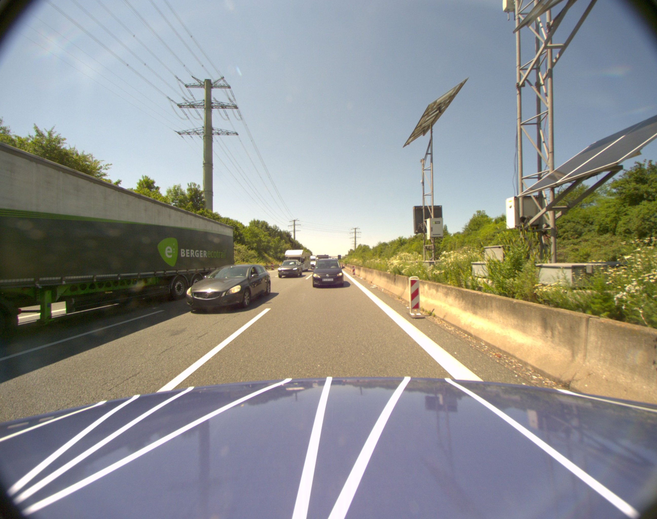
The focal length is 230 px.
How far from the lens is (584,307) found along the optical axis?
2.82 m

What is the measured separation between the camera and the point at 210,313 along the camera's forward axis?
7.50 meters

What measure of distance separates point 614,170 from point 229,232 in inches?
606

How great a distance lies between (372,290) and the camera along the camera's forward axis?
11737 millimetres

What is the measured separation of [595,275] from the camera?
331 cm

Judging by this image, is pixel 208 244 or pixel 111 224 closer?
pixel 111 224

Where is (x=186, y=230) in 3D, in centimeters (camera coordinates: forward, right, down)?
(1028, -639, -141)

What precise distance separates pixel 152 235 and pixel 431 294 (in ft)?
31.1

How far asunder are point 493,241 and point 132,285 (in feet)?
146

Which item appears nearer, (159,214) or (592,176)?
(592,176)

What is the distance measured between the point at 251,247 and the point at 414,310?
177 ft

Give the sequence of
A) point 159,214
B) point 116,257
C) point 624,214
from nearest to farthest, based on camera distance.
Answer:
1. point 116,257
2. point 159,214
3. point 624,214

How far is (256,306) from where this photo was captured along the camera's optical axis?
8.68 m

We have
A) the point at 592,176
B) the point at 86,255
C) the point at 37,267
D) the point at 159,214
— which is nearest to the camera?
the point at 592,176

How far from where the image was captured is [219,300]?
686 cm

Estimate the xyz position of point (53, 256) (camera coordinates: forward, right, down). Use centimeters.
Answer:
(523, -628, -13)

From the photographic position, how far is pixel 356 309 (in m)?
7.54

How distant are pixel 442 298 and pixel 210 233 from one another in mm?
11543

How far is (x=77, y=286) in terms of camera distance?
5759 millimetres

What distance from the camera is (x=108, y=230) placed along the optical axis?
260 inches

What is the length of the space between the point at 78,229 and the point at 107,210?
3.42 ft

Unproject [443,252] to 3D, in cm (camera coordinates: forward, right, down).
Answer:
(5090, 2510, -218)

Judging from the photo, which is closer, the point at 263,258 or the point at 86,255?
the point at 86,255
